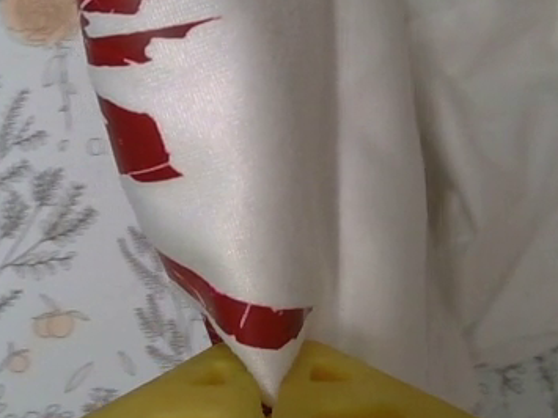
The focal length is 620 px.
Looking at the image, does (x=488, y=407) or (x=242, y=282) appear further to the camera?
(x=488, y=407)

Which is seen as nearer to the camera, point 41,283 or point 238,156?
point 238,156

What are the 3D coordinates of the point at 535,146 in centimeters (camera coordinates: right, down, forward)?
(11.0, -2.7, 26.4)

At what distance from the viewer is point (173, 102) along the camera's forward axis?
0.078 meters

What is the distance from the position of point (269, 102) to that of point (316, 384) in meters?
0.037

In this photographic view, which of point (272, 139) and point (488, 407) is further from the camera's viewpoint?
point (488, 407)

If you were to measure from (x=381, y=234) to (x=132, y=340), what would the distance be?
5.96 inches

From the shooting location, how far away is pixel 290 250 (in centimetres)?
8.5

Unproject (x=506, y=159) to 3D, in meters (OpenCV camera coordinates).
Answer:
(0.095, -0.021, 0.259)

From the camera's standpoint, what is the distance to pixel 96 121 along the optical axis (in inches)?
8.92

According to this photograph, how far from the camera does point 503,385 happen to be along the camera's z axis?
0.944 ft

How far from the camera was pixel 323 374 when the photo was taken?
84mm

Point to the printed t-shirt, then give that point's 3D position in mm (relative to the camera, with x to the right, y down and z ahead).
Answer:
(253, 80), at (-3, -17, 80)

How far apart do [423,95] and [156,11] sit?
0.184m

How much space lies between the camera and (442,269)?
0.841ft

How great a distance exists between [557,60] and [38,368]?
9.71 inches

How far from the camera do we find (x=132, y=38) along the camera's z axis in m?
0.075

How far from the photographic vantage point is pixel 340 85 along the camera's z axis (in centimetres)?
11.1
